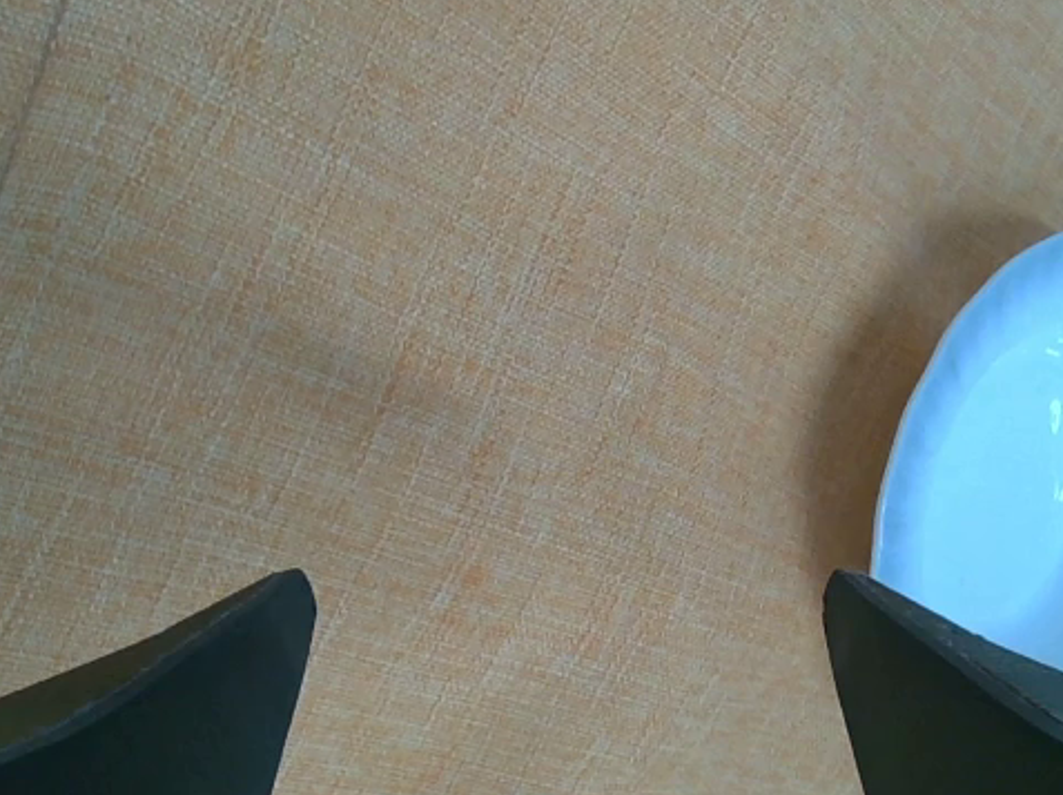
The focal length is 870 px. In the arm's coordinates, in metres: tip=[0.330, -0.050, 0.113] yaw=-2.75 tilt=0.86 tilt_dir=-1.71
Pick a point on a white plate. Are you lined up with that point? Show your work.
White plate: pixel (1050, 504)
Spot straight below the gripper: (414, 434)
Error right in the image ≈ 0.232 m
Error up in the image ≈ -0.049 m
Image right, in the arm's axes = (cos(yaw), sin(yaw)) = (cos(-2.75), sin(-2.75)) = (-0.924, -0.382)
Image up, in the arm's axes = (-sin(yaw), cos(yaw)) = (0.382, -0.924)
Move = error right × image right + error up × image up = 0.232 × (-0.924, -0.382) + (-0.049) × (0.382, -0.924) = (-0.233, -0.043) m
Target = tip + move = (0.330, -0.050) + (-0.233, -0.043) = (0.097, -0.093) m
Length of the move = √((-0.233)² + (-0.043)²) = 0.237 m
Lined up (within 0.02 m)? 0.237 ≥ 0.02, so no
